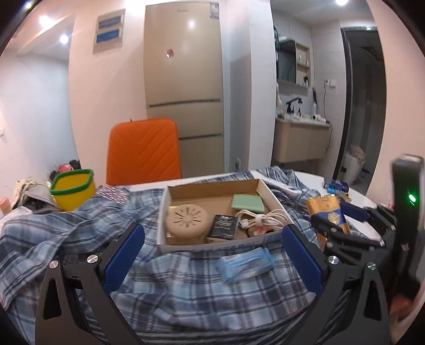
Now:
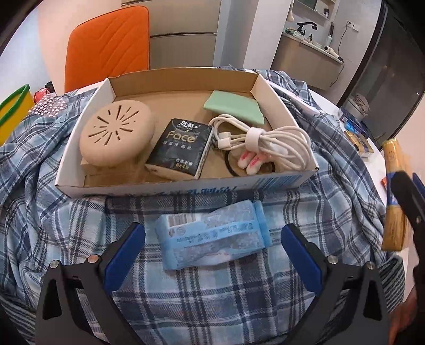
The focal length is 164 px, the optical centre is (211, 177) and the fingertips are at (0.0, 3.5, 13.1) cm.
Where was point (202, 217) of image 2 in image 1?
[240, 254]
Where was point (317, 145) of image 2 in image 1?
[301, 213]
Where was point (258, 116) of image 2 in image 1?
[261, 207]
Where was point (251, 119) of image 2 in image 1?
[257, 209]
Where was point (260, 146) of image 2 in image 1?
[263, 222]
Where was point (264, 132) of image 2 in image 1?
[264, 215]
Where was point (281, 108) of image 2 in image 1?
[274, 199]
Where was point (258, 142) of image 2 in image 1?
[261, 221]
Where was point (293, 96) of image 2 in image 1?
[283, 186]
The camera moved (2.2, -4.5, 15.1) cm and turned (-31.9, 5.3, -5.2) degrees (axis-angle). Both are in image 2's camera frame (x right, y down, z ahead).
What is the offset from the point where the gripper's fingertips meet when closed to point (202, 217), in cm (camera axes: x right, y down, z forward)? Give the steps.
Match in image 1: (240, 254)
Lens distortion: too large to triangulate
Depth by eye ≈ 10.7 cm
Right of the camera = (x - centre x) × depth / focal length = (202 - 211) × 10.7 / 164 = -0.6 cm
Down from the camera = (y - centre y) × depth / focal length = (217 - 177) × 10.7 / 164 = 2.6 cm
Offset = (right, down, depth) - fingertips = (-0.6, 2.6, 10.7) - (0.0, 3.5, 13.1) = (-0.6, -0.9, -2.4) cm
Between the fingers? maybe
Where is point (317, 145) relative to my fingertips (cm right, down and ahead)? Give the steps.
Match in image 1: (301, 213)
Lens distortion: too large to triangulate
Depth by eye ≈ 20.3 cm
Right of the camera ≈ 15.7 cm
Down from the camera ≈ -4.8 cm
Offset = (right, down, depth) - fingertips = (15.7, -4.8, 20.3) - (0.0, 3.5, 13.1) = (15.7, -8.3, 7.2) cm
Between the fingers? no
